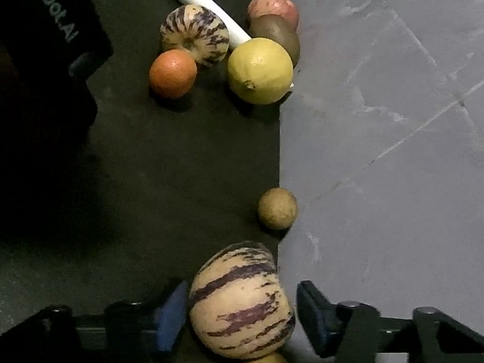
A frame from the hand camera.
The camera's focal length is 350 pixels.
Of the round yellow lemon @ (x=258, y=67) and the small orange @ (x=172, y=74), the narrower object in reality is the small orange.
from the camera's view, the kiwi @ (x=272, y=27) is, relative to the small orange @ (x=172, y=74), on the right.
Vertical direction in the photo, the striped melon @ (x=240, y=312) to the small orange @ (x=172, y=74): up.
